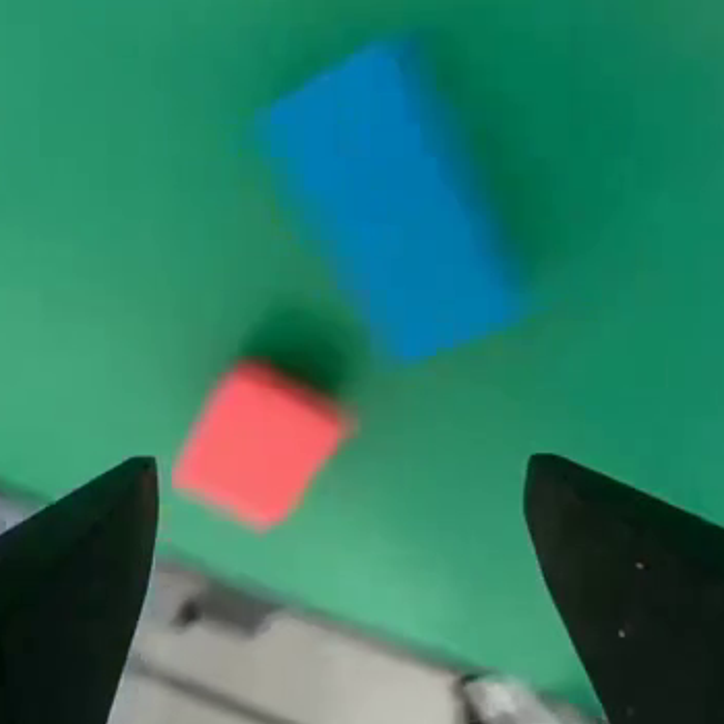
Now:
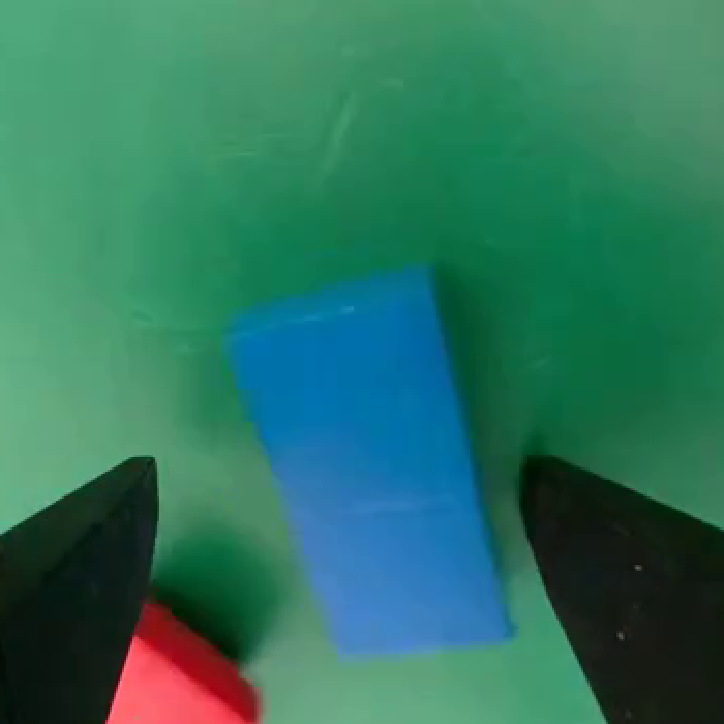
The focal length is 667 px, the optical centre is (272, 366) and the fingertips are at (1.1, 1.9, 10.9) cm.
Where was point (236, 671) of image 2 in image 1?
[331, 404]
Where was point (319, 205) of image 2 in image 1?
out of view
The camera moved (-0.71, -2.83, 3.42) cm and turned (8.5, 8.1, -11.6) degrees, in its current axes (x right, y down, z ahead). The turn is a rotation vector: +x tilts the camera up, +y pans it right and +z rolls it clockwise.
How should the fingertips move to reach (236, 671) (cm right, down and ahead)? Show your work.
Match in image 1: (331, 404)
Lens distortion: small
Without the rotation = (331, 404) rotated by (-8.5, -8.1, 11.6) degrees = (218, 506)
Shift in y = 506 - 671 = -165 px
Pixels from centre = 506 - 366 = 140 px
Depth = (focal length · move down - pixels from centre · move ahead) / shift = (667 · (-2.83) - 140 · 3.42) / (-165) = (-1887.61 - 478.8) / (-165) = -2366.41 / (-165) = 14.3 cm
Right of the camera = (x - centre x) · depth / focal length = (236 - 272) · 14.3 / 667 = -0.8 cm
Down from the camera = (y - centre y) · depth / focal length = (671 - 366) · 14.3 / 667 = 6.5 cm
Offset = (right, down, depth) - fingertips = (-0.8, 6.5, 14.3) - (1.1, 1.9, 10.9) = (-1.9, 4.6, 3.4) cm
Between the fingers? no
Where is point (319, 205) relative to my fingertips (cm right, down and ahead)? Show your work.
Match in image 1: out of view, so can't triangulate
Estimated depth ≈ 10.8 cm
Right of the camera = (x - centre x) · depth / focal length = (319 - 272) · 10.8 / 667 = 0.8 cm
Down from the camera = (y - centre y) · depth / focal length = (205 - 366) · 10.8 / 667 = -2.6 cm
Offset = (right, down, depth) - fingertips = (0.8, -2.6, 10.8) - (1.1, 1.9, 10.9) = (-0.3, -4.5, -0.1) cm
Between the fingers? no
